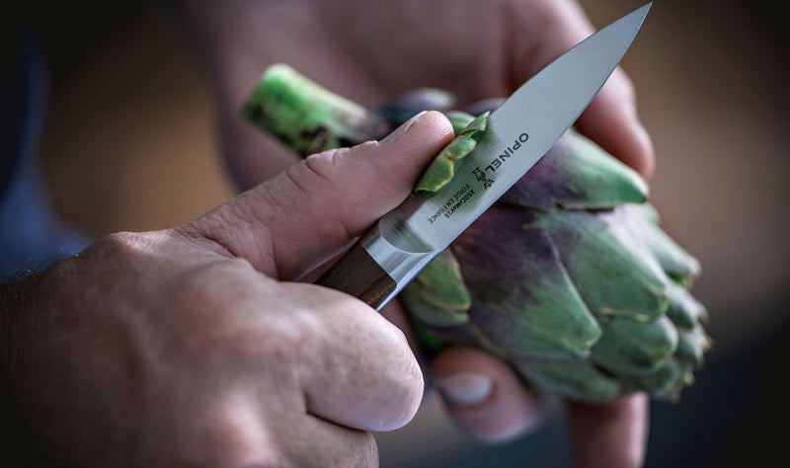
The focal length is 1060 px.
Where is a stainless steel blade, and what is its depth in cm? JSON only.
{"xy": [503, 151], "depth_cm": 24.8}
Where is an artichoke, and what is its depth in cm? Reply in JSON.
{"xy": [532, 255], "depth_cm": 28.6}
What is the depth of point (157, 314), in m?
0.230
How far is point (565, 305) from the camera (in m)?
0.285
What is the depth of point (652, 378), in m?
0.307
